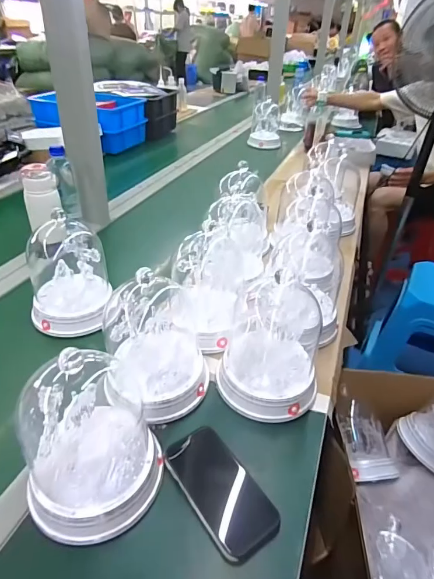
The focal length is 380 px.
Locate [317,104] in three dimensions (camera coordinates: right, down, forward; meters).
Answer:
(0.409, -0.751, 1.551)

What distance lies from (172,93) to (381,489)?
1674 millimetres

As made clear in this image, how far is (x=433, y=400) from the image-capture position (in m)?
0.857

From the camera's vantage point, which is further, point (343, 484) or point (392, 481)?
point (392, 481)

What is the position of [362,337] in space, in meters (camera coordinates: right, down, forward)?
(0.656, 0.217, 1.719)

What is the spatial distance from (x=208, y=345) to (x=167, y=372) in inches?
4.37

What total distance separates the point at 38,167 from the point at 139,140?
896mm

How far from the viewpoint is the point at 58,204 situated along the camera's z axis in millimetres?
831

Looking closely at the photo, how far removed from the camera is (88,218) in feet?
3.140

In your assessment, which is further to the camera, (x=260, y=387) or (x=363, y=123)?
(x=363, y=123)

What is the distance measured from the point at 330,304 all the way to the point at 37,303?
0.516 m

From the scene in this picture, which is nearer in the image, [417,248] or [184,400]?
[184,400]

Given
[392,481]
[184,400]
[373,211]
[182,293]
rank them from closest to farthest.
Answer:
[184,400] → [182,293] → [392,481] → [373,211]

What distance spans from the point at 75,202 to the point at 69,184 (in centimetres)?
5.5

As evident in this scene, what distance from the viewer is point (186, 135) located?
2721mm

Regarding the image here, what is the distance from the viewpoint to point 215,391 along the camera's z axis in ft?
1.915

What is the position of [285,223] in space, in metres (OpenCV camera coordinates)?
(0.148, -0.143, 0.820)

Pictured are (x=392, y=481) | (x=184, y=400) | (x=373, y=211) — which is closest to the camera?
(x=184, y=400)

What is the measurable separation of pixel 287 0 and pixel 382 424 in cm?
222.6

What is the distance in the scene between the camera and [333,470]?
0.701 m

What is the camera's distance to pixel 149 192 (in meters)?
1.284

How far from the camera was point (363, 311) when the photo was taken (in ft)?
5.583

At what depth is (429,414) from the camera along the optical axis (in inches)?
33.64
